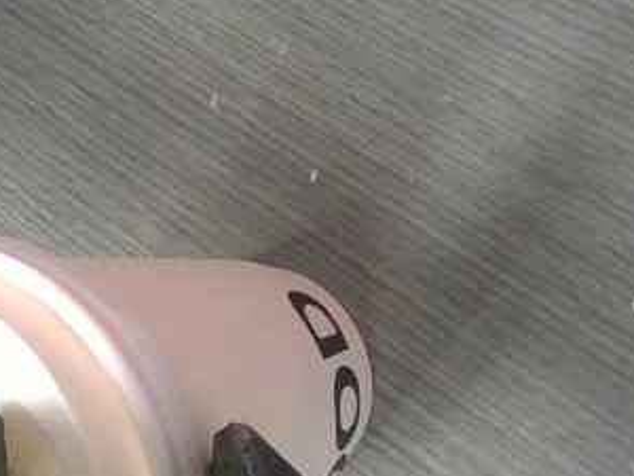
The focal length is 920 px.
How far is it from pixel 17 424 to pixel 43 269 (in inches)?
0.97

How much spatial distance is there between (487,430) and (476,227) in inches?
1.89

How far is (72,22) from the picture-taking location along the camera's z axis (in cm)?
26.5

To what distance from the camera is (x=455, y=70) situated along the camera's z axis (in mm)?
222

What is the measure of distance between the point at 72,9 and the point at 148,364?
0.161m

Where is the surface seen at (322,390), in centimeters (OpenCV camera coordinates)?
(0.1, 3.4, 20.5)

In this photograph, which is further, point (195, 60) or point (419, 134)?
point (195, 60)

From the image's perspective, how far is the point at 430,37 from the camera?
0.224m

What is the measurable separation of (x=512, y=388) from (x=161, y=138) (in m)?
0.113

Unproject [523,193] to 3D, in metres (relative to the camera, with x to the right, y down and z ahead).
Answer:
(0.044, -0.009, 0.218)

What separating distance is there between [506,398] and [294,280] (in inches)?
2.23

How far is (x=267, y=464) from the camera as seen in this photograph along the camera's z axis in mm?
119

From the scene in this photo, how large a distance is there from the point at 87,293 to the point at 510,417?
0.120m

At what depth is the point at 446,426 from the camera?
0.752 feet

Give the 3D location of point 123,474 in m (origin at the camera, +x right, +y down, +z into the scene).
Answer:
(-0.028, 0.034, 0.128)

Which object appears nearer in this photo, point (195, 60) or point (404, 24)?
point (404, 24)

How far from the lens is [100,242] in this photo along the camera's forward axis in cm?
26.8

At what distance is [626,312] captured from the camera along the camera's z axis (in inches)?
8.32

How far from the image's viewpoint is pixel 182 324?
0.526 ft

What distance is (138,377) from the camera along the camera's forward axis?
13.3 cm
